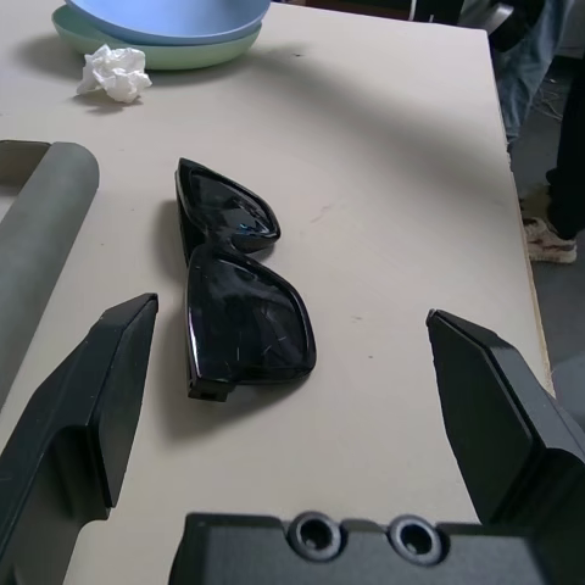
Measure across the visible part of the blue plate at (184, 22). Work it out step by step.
Actual size ≈ 14.0 cm
Opposite edges: (92, 22), (258, 22)
Apparent size = 258 − 92 = 166 px
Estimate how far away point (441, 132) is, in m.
0.36
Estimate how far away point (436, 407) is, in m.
0.18
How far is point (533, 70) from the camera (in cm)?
172.1
